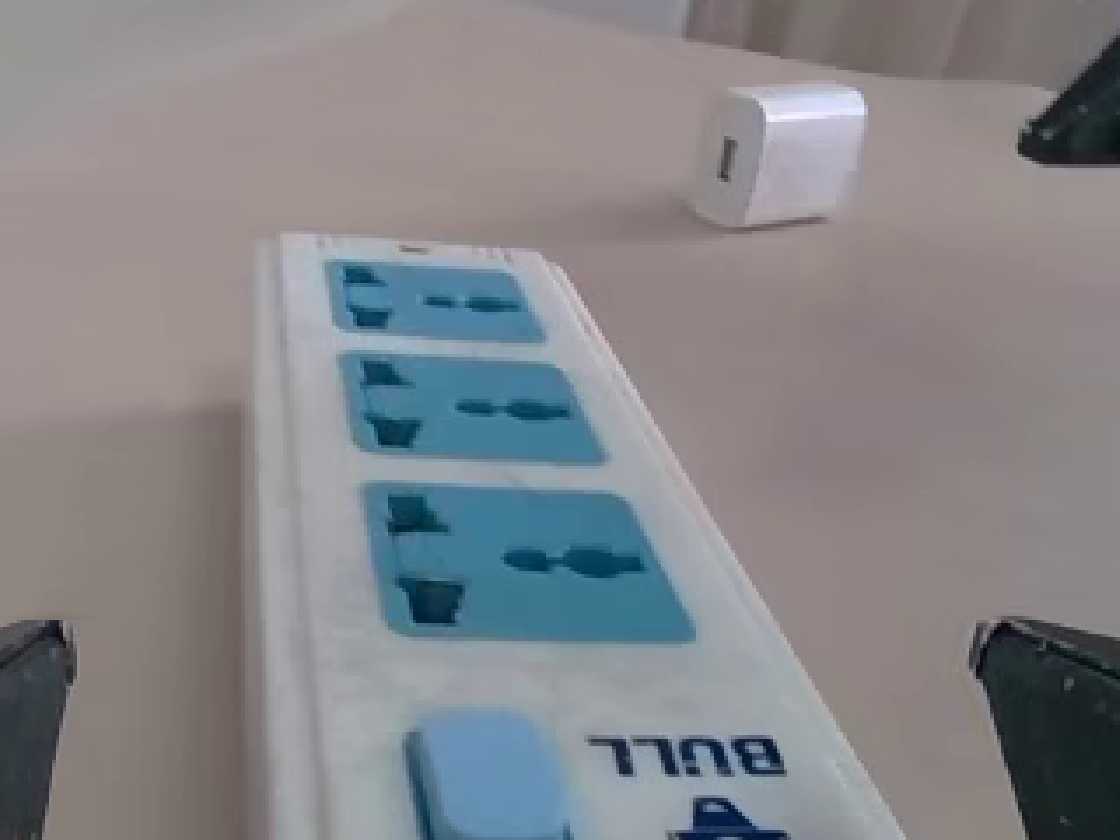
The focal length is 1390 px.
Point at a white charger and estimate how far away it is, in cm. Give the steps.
Pixel: (778, 159)
Edge pixels: (778, 85), (778, 225)
Span in pixels = 225 - 85 = 140 px
True span ≈ 3.9 cm
Depth = focal length * true span / span in pixels = 1390 * 3.9 / 140 = 38.7 cm
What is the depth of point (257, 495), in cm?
17.4
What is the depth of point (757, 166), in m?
0.389
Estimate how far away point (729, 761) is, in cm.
13.1
